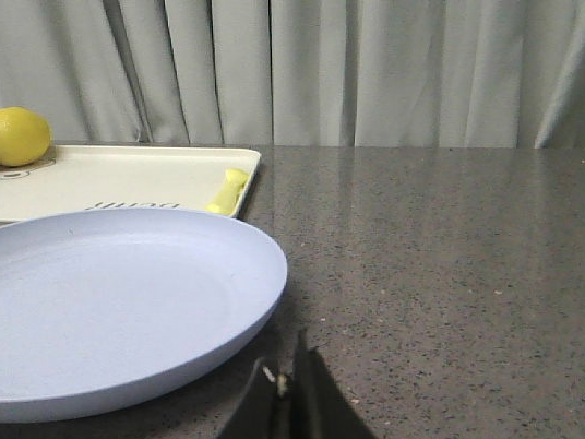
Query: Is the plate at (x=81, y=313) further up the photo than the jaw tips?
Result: yes
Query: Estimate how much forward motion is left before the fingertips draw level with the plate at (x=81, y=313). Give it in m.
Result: 0.191 metres
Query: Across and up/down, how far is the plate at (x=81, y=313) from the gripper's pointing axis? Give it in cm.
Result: left by 12.4 centimetres / down by 7.9 centimetres
